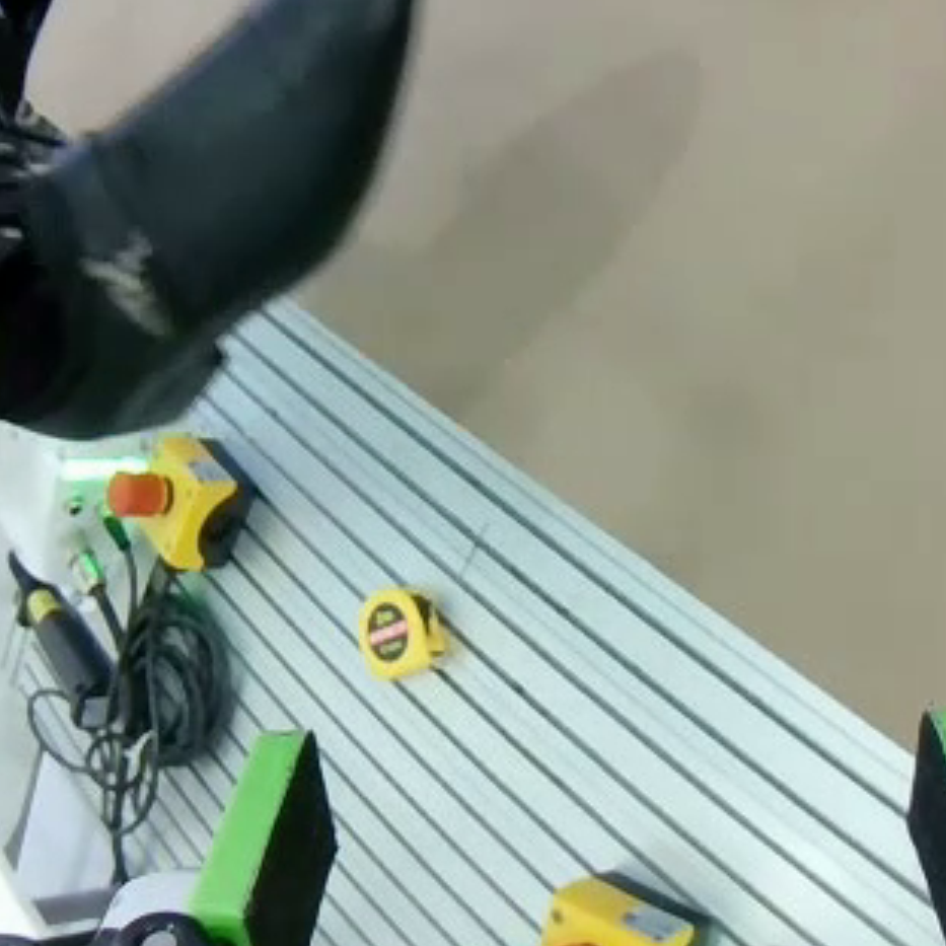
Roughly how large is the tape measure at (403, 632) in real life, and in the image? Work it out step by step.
True size ≈ 5.8 cm
Edges: (403, 588), (403, 676)
Size in the image = 676 − 588 = 88 px
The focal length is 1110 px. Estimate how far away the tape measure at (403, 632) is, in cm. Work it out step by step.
Distance = focal length × true size ÷ size in the image = 1110 × 5.8 ÷ 88 = 73.2 cm
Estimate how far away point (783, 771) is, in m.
0.565
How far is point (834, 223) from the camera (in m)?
0.427
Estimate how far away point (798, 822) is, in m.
0.556
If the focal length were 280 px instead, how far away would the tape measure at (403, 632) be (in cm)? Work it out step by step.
Distance = focal length × true size ÷ size in the image = 280 × 5.8 ÷ 88 = 18.5 cm
